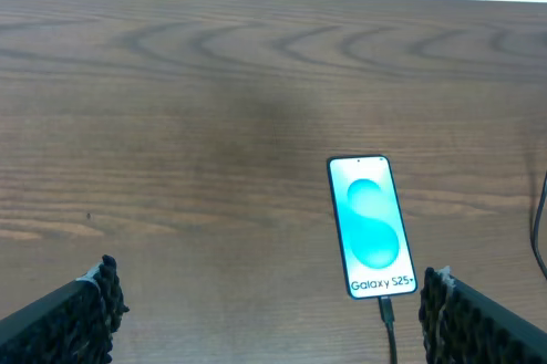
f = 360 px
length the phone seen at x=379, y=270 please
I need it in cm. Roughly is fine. 16 cm.
